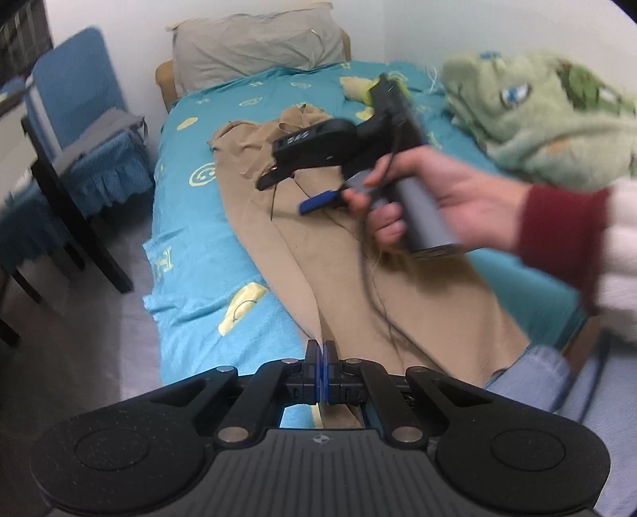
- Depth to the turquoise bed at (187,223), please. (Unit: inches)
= 16.6
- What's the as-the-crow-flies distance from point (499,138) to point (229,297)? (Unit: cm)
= 54.7
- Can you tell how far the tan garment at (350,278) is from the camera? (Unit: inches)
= 12.3
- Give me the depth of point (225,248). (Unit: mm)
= 376
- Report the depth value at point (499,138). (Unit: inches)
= 17.7
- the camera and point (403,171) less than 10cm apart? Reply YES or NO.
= NO.
